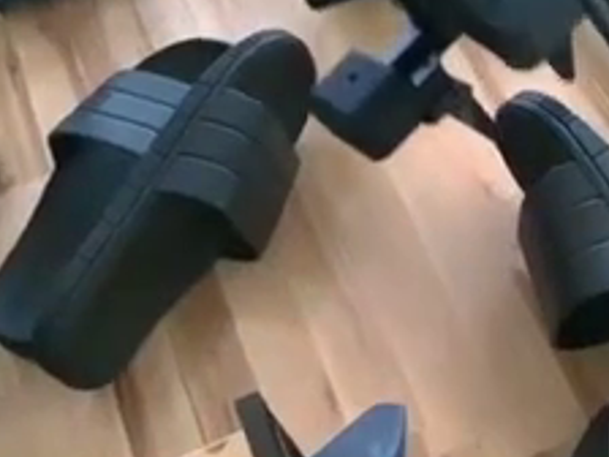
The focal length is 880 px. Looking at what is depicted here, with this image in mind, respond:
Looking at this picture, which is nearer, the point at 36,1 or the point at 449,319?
the point at 449,319

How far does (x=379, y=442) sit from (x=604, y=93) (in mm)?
570

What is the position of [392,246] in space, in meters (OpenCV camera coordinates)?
(0.061, 0.012, 0.592)

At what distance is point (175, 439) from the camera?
56.3cm

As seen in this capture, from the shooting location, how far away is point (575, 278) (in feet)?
1.482

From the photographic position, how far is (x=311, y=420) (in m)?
0.548

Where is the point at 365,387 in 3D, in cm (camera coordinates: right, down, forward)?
(4.0, 10.0, 55.1)

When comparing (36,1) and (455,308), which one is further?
(36,1)

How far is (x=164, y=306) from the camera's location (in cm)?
58.5

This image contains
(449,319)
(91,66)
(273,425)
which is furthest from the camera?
(91,66)

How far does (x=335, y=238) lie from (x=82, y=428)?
0.204 m

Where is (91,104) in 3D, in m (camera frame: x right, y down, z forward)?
(-0.139, -0.081, 0.622)

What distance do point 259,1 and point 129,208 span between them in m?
0.252

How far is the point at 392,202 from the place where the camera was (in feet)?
1.990

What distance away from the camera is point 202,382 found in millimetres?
577

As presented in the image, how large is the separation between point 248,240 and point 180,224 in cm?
4.2

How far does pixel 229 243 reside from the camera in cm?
57.6

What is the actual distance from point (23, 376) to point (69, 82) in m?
0.236

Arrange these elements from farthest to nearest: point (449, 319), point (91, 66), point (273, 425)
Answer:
point (91, 66) > point (449, 319) > point (273, 425)

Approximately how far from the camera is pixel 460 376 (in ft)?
1.769

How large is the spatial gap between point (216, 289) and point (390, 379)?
13.6cm

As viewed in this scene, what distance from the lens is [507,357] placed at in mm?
538

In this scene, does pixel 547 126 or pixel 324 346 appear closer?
pixel 547 126
